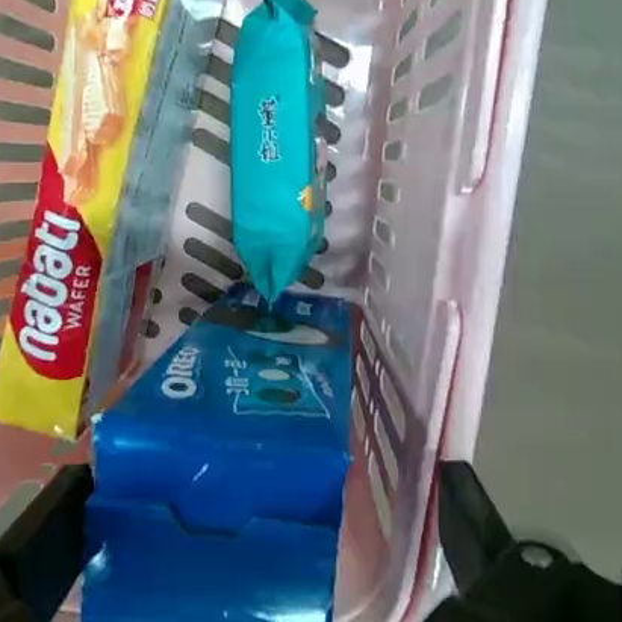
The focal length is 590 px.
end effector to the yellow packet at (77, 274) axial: 5.5 cm.
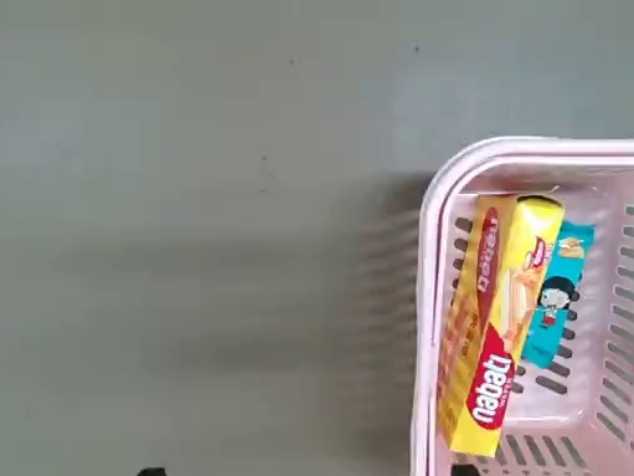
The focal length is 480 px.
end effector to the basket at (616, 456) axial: 23.3 cm.
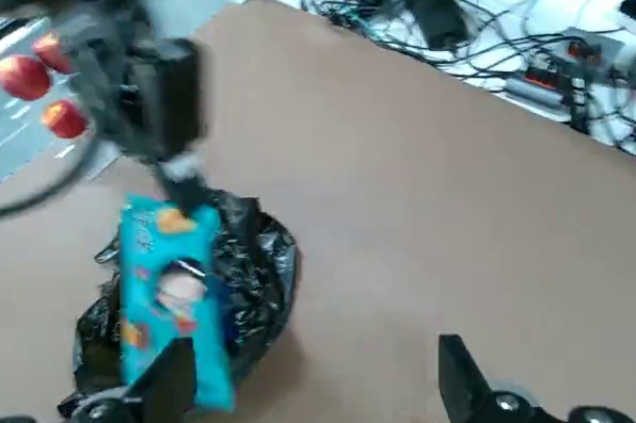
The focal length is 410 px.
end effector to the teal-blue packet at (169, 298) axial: 24.1 cm.
